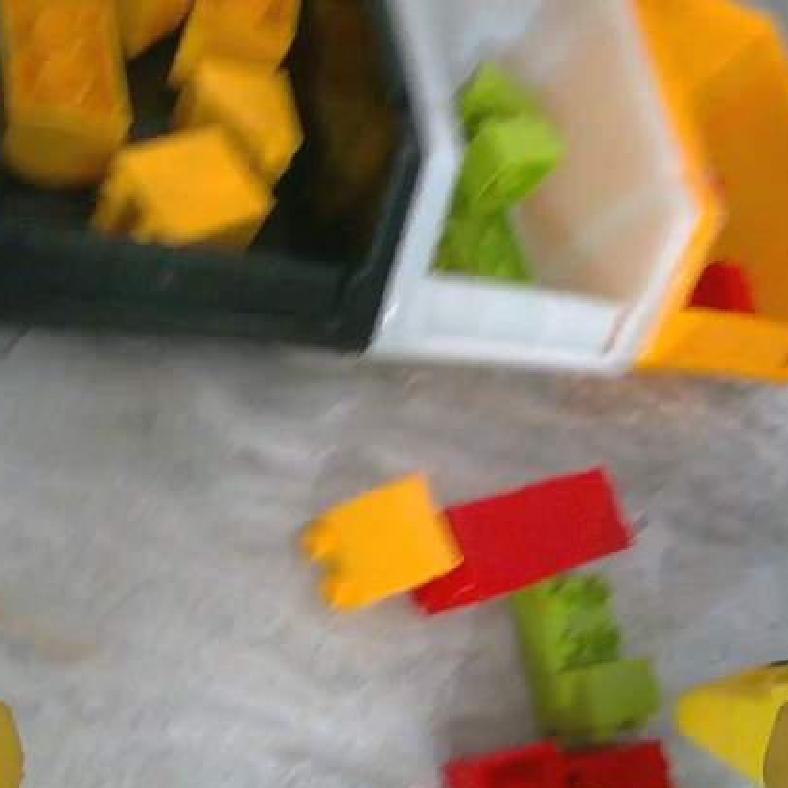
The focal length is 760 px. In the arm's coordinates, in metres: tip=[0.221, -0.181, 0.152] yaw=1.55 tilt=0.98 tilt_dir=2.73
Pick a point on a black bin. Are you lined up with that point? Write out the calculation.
Black bin: pixel (309, 282)
Going straight down, the gripper lands at: (141, 774)
Error right in the picture ≈ 0.020 m
Error up in the picture ≈ 0.135 m
Picture right, in the arm's axes = (cos(yaw), sin(yaw)) = (cos(1.55), sin(1.55)) = (0.021, 1.000)
Picture up, in the arm's axes = (-sin(yaw), cos(yaw)) = (-1.000, 0.021)
Move = error right · picture right + error up · picture up = 0.020 · (0.021, 1.000) + 0.135 · (-1.000, 0.021) = (-0.135, 0.023) m
New position = tip + move = (0.221, -0.181) + (-0.135, 0.023) = (0.086, -0.158) m
Distance to move = √((-0.135)² + 0.023²) = 0.137 m
Lined up (within 0.02 m)? 0.137 ≥ 0.02, so no
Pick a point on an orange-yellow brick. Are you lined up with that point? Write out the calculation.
Orange-yellow brick: pixel (177, 190)
Going straight down, the gripper lands at: (141, 774)
Error right in the picture ≈ -0.021 m, ignoring height (the point only appears right of the landing spot because of the viewpoint)
Error up in the picture ≈ 0.159 m
Picture right, in the arm's axes = (cos(yaw), sin(yaw)) = (cos(1.55), sin(1.55)) = (0.021, 1.000)
Picture up, in the arm's axes = (-sin(yaw), cos(yaw)) = (-1.000, 0.021)
Move = error right · picture right + error up · picture up = -0.021 · (0.021, 1.000) + 0.159 · (-1.000, 0.021) = (-0.159, -0.018) m
New position = tip + move = (0.221, -0.181) + (-0.159, -0.018) = (0.062, -0.199) m
Distance to move = √((-0.159)² + (-0.018)²) = 0.160 m
Lined up (within 0.02 m)? 0.160 ≥ 0.02, so no
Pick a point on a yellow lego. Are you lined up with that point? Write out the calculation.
Yellow lego: pixel (382, 545)
Going straight down, the gripper lands at: (141, 774)
Error right in the picture ≈ 0.054 m
Error up in the picture ≈ 0.063 m
Picture right, in the arm's axes = (cos(yaw), sin(yaw)) = (cos(1.55), sin(1.55)) = (0.021, 1.000)
Picture up, in the arm's axes = (-sin(yaw), cos(yaw)) = (-1.000, 0.021)
Move = error right · picture right + error up · picture up = 0.054 · (0.021, 1.000) + 0.063 · (-1.000, 0.021) = (-0.062, 0.055) m
New position = tip + move = (0.221, -0.181) + (-0.062, 0.055) = (0.159, -0.126) m
Distance to move = √((-0.062)² + 0.055²) = 0.083 m
Lined up (within 0.02 m)? 0.083 ≥ 0.02, so no
